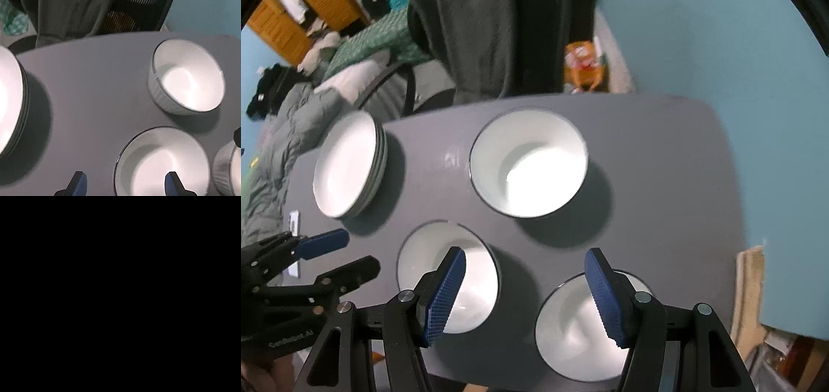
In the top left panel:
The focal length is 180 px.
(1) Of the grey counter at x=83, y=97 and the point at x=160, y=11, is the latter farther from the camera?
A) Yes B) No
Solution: A)
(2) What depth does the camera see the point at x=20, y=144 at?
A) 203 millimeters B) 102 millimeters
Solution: A)
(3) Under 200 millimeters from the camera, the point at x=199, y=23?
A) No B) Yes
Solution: A)
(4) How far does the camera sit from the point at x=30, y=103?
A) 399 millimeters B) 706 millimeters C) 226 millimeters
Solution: C)
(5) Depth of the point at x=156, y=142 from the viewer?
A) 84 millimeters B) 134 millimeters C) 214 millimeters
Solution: C)
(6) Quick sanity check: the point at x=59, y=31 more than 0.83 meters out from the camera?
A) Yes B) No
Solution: B)
